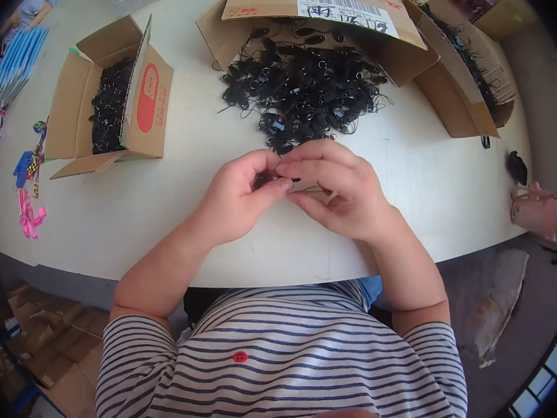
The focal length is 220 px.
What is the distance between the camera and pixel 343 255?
28.8 centimetres

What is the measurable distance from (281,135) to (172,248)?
7.24 inches

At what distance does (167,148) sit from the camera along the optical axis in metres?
0.264

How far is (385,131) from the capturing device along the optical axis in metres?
0.267

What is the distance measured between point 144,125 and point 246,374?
0.285 m

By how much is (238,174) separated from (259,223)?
0.332 feet

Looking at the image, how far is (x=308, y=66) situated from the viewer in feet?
0.757

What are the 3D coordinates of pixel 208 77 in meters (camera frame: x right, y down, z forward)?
(-0.099, -0.188, 0.254)

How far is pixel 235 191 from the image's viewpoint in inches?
7.72

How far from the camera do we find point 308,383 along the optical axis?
156mm

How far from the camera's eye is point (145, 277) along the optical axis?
0.729 feet

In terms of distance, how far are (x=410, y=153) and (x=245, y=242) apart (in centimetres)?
27.4

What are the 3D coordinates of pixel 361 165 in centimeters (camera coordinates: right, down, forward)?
(7.1, -3.7, 17.3)

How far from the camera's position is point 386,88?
255 millimetres

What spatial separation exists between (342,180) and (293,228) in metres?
0.131

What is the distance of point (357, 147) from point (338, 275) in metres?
0.181

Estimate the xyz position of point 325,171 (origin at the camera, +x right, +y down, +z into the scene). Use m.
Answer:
(0.037, -0.030, 0.167)

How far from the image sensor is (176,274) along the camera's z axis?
0.218m
